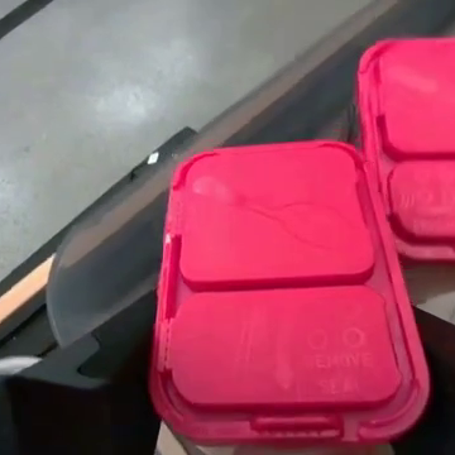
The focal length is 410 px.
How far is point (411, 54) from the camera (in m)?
0.114
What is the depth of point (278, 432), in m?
0.068
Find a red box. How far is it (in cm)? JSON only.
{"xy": [291, 367], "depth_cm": 7.0}
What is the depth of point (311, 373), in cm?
6.9
